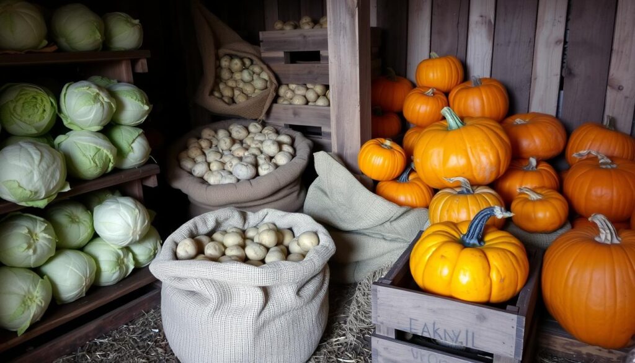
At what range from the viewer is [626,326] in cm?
158

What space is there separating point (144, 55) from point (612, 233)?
1.99m

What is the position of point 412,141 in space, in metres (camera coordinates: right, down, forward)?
(0.54, -0.23, 2.72)

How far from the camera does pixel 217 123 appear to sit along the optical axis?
10.5ft

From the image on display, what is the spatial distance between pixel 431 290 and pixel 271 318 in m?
0.57

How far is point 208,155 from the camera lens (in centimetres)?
279

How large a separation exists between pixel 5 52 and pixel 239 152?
1302 mm

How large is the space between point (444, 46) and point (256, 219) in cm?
160

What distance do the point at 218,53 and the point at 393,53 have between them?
44.8 inches

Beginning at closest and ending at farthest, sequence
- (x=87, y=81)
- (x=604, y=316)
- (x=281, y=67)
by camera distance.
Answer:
1. (x=604, y=316)
2. (x=87, y=81)
3. (x=281, y=67)

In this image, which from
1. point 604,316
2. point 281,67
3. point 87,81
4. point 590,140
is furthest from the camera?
point 281,67

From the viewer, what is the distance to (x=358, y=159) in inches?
101

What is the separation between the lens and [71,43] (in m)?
1.93

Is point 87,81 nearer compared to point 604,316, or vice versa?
point 604,316

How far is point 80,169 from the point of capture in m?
1.91

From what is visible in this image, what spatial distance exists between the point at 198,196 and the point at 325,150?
0.89m

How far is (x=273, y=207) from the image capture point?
2604 mm

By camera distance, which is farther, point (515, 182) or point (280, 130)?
point (280, 130)

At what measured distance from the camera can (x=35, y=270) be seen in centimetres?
190

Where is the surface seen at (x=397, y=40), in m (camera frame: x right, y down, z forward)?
(0.51, -0.90, 3.04)

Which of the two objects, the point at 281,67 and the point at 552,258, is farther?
the point at 281,67

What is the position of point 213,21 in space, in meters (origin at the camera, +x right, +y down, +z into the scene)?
(-0.67, -1.03, 3.09)

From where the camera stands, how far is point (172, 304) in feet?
5.86
